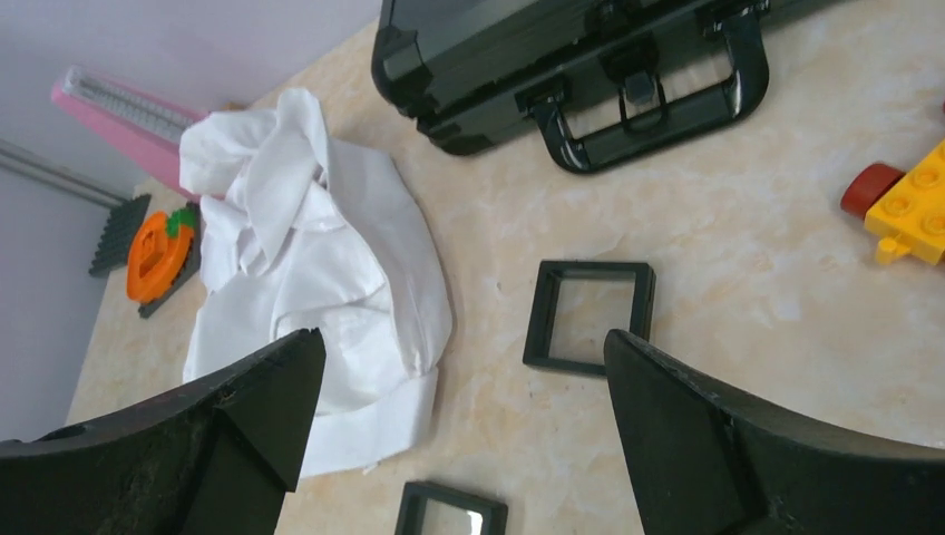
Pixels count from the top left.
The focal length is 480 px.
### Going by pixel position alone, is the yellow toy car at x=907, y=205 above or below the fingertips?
The yellow toy car at x=907, y=205 appears above the fingertips in the 2D image.

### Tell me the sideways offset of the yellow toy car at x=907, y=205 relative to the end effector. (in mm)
Just about 199mm right.

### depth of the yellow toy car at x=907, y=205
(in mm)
213mm.

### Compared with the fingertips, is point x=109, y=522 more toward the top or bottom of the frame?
Point x=109, y=522 is closer to the bottom edge than the fingertips.

